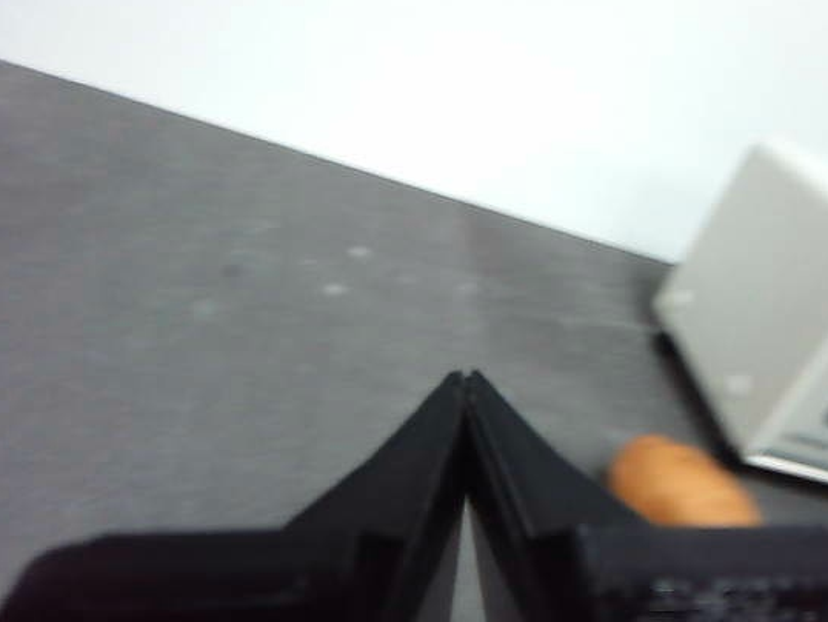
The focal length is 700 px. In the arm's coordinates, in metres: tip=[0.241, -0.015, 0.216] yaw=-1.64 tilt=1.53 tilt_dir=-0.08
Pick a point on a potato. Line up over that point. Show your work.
Potato: at (682, 485)
Where the gripper would land: below the picture
Error right in the picture ≈ 0.188 m
Error up in the picture ≈ 0.213 m
Picture right, in the arm's axes = (cos(yaw), sin(yaw)) = (cos(-1.64), sin(-1.64)) = (-0.069, -0.998)
Picture up, in the arm's axes = (-sin(yaw), cos(yaw)) = (0.998, -0.069)
Move = error right × picture right + error up × picture up = 0.188 × (-0.069, -0.998) + 0.213 × (0.998, -0.069) = (0.200, -0.202) m
New position = tip + move = (0.241, -0.015) + (0.200, -0.202) = (0.441, -0.217) m
Distance to move = √(0.200² + (-0.202)²) = 0.284 m
Lined up before the move (within 0.02 m)? 0.284 ≥ 0.02, so no
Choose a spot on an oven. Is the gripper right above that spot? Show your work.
Oven: at (814, 316)
Where the gripper would land: below the picture
Error right in the picture ≈ 0.265 m
Error up in the picture ≈ 0.307 m
Picture right, in the arm's axes = (cos(yaw), sin(yaw)) = (cos(-1.64), sin(-1.64)) = (-0.069, -0.998)
Picture up, in the arm's axes = (-sin(yaw), cos(yaw)) = (0.998, -0.069)
Move = error right × picture right + error up × picture up = 0.265 × (-0.069, -0.998) + 0.307 × (0.998, -0.069) = (0.288, -0.286) m
New position = tip + move = (0.241, -0.015) + (0.288, -0.286) = (0.529, -0.301) m
Distance to move = √(0.288² + (-0.286)²) = 0.406 m
Lined up (within 0.02 m)? 0.406 ≥ 0.02, so no
